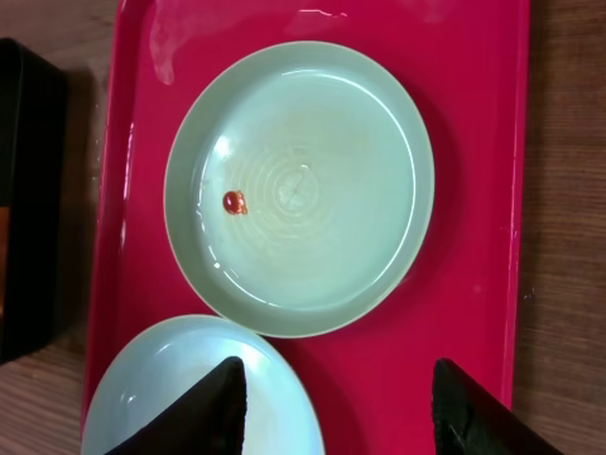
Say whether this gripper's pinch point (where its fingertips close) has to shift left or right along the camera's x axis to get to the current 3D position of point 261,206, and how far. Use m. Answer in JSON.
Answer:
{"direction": "left", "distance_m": 0.036}

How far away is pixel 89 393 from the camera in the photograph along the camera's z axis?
0.33 meters

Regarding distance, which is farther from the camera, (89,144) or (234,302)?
(89,144)

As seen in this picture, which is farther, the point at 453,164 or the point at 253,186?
the point at 253,186

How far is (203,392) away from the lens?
0.07 m

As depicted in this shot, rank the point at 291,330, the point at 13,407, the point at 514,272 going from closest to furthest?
the point at 514,272 < the point at 291,330 < the point at 13,407

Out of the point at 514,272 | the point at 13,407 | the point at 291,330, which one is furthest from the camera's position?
the point at 13,407

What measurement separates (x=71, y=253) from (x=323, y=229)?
0.767 feet

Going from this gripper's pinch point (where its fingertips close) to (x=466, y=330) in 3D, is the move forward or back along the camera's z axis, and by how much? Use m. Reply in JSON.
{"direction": "forward", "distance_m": 0.132}

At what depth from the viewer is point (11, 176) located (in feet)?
1.09

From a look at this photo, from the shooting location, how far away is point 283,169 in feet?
0.92

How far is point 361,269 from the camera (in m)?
0.25

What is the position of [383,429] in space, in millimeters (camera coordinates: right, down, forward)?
(49, 122, 244)

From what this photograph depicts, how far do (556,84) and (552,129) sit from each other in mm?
26

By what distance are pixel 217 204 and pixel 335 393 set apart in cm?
15.2

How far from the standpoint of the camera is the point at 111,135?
13.16 inches

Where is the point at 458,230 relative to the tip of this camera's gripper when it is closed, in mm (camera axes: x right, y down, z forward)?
(83, -33, 137)

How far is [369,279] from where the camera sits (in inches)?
9.78

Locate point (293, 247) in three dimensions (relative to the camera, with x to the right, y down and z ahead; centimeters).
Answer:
(-0.6, 1.3, 27.3)

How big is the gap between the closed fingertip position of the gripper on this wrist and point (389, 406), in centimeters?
17.1

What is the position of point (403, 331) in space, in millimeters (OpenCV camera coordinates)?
(60, 63, 242)

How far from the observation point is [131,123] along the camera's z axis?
341 millimetres

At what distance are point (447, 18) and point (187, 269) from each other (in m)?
0.23

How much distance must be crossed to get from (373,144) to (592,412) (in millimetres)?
191

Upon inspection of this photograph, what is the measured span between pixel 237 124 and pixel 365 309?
155 mm

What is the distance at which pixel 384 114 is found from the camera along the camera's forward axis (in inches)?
9.84

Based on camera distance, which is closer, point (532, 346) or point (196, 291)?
point (532, 346)
